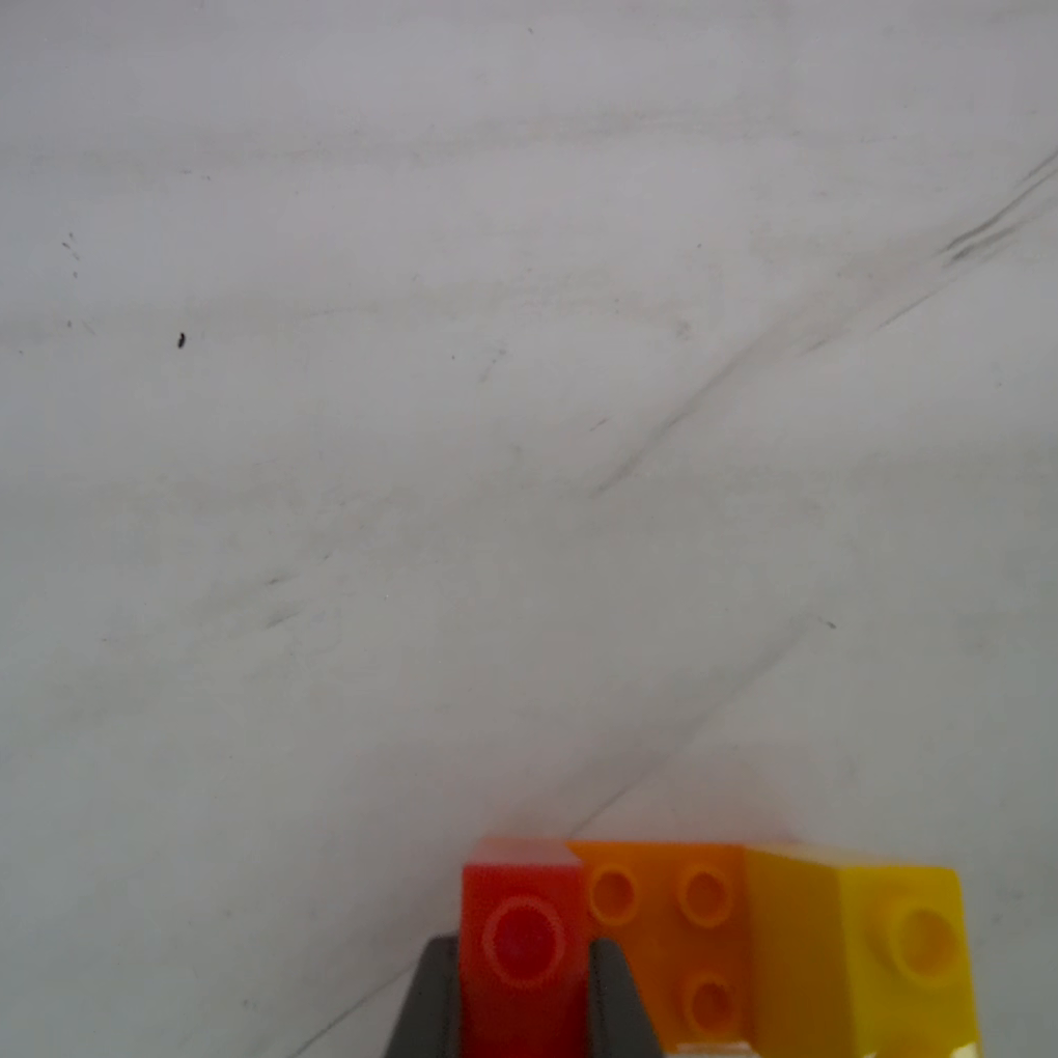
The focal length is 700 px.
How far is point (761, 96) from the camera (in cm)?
18.1
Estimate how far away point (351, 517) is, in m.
0.149
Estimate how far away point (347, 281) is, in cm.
16.4
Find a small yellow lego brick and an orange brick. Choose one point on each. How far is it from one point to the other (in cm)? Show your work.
Small yellow lego brick: at (864, 1022), depth ≈ 8.5 cm
Orange brick: at (663, 892), depth ≈ 11.5 cm
Difference across the image ≈ 1.9 cm
Depth difference = 11.5 - 8.5 = 3.0 cm
Distance = sqrt(difference across the image^2 + depth difference^2) = sqrt(1.9^2 + 3.0^2) = 3.6 cm
